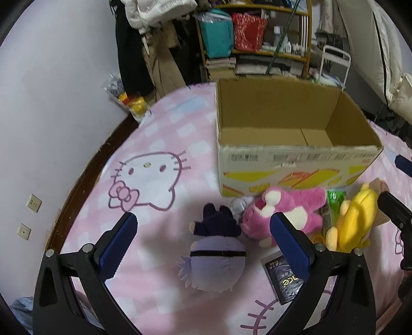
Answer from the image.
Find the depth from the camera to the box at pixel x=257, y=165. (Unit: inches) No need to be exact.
6 in.
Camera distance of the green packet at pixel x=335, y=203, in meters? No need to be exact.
0.16 m.
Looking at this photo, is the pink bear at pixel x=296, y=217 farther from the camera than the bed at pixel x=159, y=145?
Nope.
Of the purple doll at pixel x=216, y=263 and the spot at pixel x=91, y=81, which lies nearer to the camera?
The purple doll at pixel x=216, y=263.
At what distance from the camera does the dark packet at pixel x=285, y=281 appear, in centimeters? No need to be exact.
13 cm.
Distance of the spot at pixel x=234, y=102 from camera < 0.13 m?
Nope.
